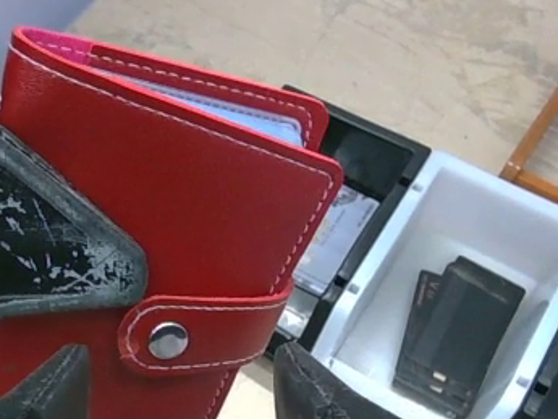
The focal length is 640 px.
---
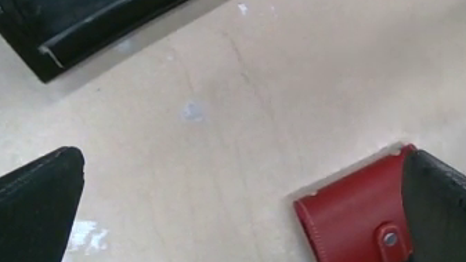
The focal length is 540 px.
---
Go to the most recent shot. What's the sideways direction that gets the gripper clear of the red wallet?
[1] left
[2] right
[1] left
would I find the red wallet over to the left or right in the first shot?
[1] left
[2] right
[1] left
